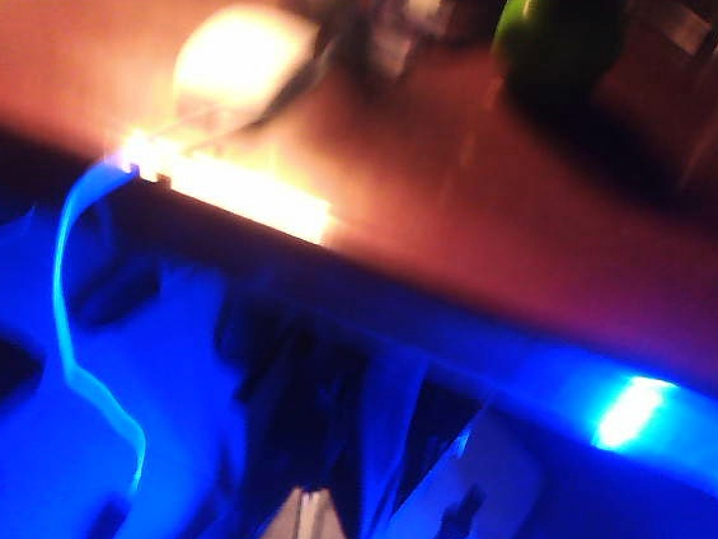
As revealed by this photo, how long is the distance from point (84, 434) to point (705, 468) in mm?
999

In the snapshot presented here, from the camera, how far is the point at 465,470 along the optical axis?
81.2 cm

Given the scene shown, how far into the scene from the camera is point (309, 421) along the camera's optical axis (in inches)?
31.18

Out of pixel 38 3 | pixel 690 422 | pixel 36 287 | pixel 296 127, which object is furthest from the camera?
pixel 36 287

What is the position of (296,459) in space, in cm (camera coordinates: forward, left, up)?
(78.5, 8.4, -25.8)

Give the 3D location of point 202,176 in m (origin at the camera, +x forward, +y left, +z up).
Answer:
(0.289, 0.078, 0.047)

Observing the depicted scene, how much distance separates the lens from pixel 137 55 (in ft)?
1.167

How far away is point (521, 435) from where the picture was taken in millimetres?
859

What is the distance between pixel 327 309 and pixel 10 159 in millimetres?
191

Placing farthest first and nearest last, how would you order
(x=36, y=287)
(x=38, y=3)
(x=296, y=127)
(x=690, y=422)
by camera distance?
1. (x=36, y=287)
2. (x=38, y=3)
3. (x=296, y=127)
4. (x=690, y=422)

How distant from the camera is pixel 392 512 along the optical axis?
706 millimetres

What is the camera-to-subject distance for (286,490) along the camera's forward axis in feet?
2.548

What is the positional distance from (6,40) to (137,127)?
118 millimetres

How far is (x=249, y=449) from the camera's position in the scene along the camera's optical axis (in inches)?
40.91

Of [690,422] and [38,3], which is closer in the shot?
[690,422]

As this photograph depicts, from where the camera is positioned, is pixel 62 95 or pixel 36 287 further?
pixel 36 287

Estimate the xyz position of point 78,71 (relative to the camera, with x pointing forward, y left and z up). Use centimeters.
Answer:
(33.4, 16.1, 11.3)

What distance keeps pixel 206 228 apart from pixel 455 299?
0.132 meters

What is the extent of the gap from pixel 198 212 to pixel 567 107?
255 millimetres

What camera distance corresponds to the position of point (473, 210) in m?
0.303

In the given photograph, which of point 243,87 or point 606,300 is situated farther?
point 243,87

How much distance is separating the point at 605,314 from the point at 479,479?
2.005 feet

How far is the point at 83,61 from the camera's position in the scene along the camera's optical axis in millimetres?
343
